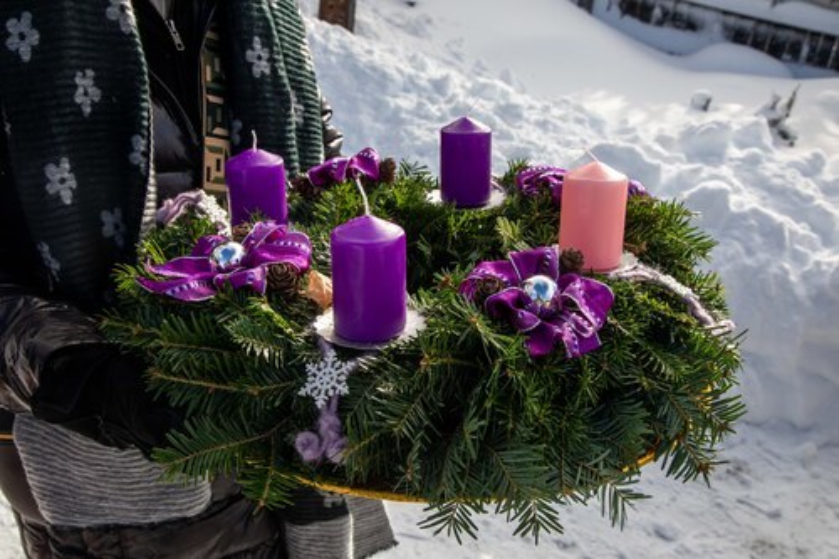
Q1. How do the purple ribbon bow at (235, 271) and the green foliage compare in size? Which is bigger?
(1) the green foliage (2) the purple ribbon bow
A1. 1

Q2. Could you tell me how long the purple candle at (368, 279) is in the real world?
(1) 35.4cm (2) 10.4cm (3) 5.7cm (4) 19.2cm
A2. 2

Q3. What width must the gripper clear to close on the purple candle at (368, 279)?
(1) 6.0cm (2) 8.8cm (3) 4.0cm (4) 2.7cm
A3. 1

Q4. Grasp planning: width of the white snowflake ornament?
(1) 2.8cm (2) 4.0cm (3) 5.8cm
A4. 2

